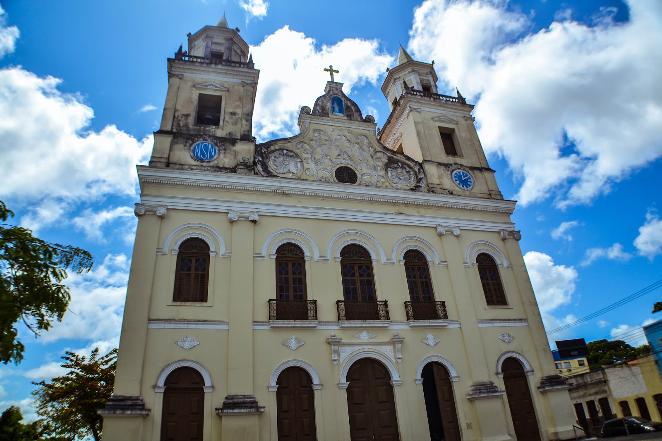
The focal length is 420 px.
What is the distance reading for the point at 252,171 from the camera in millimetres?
13133

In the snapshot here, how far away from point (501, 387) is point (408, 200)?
6393mm

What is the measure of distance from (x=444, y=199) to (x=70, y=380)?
14.8 m

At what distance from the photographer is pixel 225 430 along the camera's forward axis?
9.61 m

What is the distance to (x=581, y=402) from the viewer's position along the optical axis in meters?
25.2

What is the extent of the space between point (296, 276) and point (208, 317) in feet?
8.83

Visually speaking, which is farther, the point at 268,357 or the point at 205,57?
the point at 205,57

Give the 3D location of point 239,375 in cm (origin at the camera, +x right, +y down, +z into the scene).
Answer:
(-224, 380, 1029)

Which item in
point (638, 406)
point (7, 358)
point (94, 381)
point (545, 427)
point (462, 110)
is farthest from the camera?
point (638, 406)

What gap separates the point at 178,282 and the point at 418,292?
7.11 metres

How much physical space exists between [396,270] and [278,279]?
3.72 meters

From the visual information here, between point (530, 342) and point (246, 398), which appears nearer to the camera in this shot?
point (246, 398)

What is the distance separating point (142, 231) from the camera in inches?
447

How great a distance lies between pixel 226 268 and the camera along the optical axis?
455 inches

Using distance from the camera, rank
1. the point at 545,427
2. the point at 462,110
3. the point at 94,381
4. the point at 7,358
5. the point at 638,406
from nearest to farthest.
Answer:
1. the point at 7,358
2. the point at 545,427
3. the point at 94,381
4. the point at 462,110
5. the point at 638,406

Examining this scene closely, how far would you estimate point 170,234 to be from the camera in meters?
11.6

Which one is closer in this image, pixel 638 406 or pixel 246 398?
pixel 246 398

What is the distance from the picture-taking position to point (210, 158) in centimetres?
1301

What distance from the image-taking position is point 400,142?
59.2 feet

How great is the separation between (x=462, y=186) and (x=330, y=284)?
6.76 metres

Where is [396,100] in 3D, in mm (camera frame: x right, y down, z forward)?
(2984, -5426, 18984)

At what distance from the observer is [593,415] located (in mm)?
24359

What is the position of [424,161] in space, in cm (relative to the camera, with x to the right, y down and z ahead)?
(349, -219, 1562)
